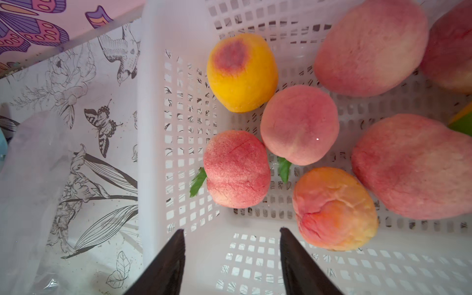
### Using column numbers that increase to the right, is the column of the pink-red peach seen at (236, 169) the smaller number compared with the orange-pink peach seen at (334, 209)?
yes

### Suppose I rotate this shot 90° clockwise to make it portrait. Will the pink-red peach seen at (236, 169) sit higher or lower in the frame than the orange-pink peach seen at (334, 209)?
higher

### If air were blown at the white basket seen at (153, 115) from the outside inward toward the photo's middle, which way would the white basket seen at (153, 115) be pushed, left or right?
right

